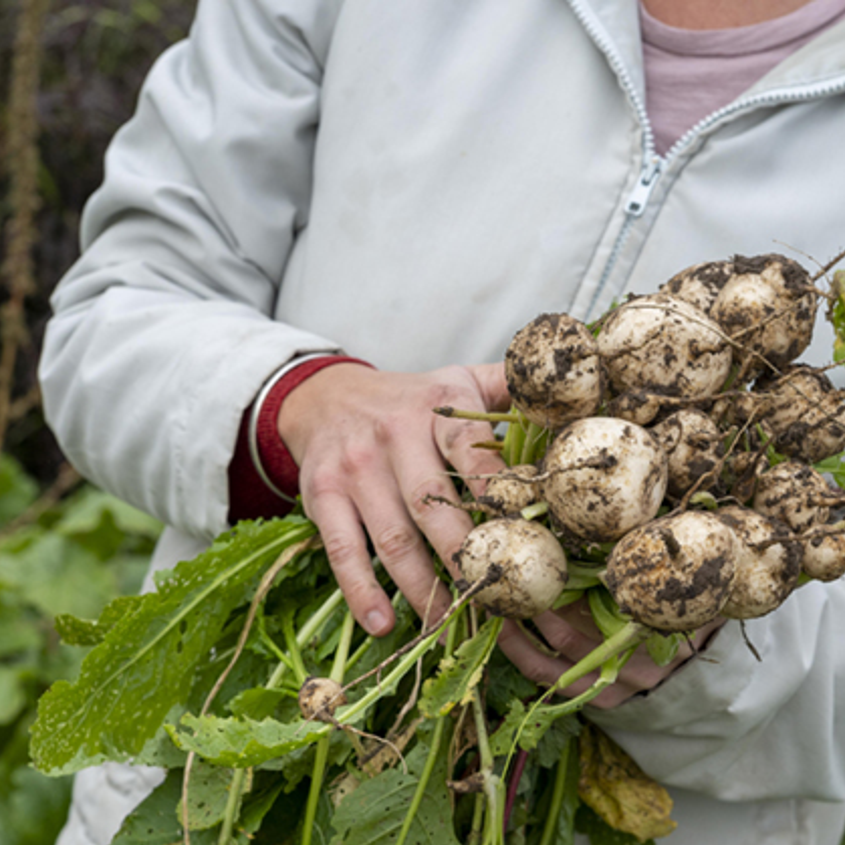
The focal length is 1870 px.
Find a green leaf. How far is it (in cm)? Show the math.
Location: (156, 652)
Opposite edges: (41, 769), (283, 519)
Span in the image = √((283 − 41)² + (769 − 519)²) = 348 px
True span ≈ 16.1 cm
Distance from the camera = focal length × true span / span in the image = 1870 × 16.1 / 348 = 86.5 cm
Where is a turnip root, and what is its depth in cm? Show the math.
Location: (755, 303)
Opposite edges: (680, 273), (811, 329)
Span in the image = √((811 − 680)² + (329 − 273)²) = 142 px
True span ≈ 6.3 cm
Distance from the camera = focal length × true span / span in the image = 1870 × 6.3 / 142 = 83.0 cm
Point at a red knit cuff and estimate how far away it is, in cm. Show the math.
Location: (271, 448)
Opposite edges: (238, 521), (315, 355)
Span in the image = √((315 − 238)² + (521 − 355)²) = 183 px
True span ≈ 9.1 cm
Distance from the camera = focal length × true span / span in the image = 1870 × 9.1 / 183 = 93.0 cm
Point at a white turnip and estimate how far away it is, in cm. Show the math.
Location: (674, 571)
Opposite edges: (616, 599), (737, 539)
Span in the image = √((737 − 616)² + (599 − 539)²) = 135 px
True span ≈ 5.5 cm
Distance from the camera = focal length × true span / span in the image = 1870 × 5.5 / 135 = 76.2 cm
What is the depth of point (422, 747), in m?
0.84
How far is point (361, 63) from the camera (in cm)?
96.1
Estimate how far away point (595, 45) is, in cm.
94.6
